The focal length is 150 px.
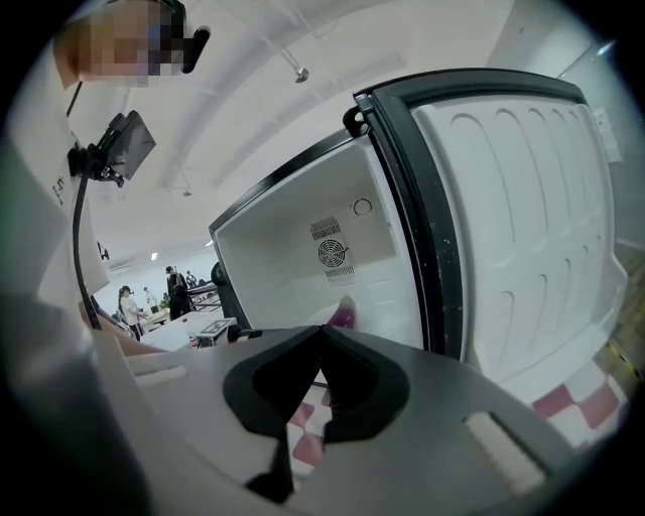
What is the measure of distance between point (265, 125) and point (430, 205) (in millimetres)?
3969

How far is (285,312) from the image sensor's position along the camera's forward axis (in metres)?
0.469

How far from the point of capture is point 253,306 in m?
0.377

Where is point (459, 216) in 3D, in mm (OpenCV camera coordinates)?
(118, -32, 102)

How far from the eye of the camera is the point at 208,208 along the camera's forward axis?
4161 mm

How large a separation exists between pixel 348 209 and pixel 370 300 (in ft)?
0.884

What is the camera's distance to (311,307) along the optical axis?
52.5 centimetres

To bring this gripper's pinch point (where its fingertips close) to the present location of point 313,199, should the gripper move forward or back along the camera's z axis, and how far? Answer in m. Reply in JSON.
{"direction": "forward", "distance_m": 0.221}

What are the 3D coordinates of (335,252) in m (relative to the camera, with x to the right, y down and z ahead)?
(0.041, -0.004, 0.441)

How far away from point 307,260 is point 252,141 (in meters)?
3.970

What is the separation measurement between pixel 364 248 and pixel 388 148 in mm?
299

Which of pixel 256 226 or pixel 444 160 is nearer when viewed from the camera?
pixel 444 160

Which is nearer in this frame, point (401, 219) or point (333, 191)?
point (401, 219)

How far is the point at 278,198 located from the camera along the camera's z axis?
0.880 feet

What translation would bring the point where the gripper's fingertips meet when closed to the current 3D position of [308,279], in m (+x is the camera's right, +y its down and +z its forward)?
(-0.034, 0.034, 0.397)

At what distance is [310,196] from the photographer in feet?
1.002

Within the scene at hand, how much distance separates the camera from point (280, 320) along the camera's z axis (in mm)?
441

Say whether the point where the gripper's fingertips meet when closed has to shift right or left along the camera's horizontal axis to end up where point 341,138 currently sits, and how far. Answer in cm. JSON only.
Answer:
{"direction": "right", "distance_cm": 3.3}

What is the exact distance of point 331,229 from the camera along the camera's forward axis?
429 mm

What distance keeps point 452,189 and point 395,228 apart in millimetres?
80

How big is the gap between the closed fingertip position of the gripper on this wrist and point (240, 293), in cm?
32.4

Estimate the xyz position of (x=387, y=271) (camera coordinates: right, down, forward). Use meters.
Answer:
(0.176, 0.048, 0.384)

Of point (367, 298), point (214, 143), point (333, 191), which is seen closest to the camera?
point (333, 191)

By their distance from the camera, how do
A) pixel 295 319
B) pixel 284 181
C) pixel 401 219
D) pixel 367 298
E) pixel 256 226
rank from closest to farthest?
pixel 401 219 → pixel 284 181 → pixel 256 226 → pixel 367 298 → pixel 295 319

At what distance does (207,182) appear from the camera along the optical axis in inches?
139.31

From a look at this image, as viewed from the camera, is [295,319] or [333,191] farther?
[295,319]

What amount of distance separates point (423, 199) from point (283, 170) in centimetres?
19.8
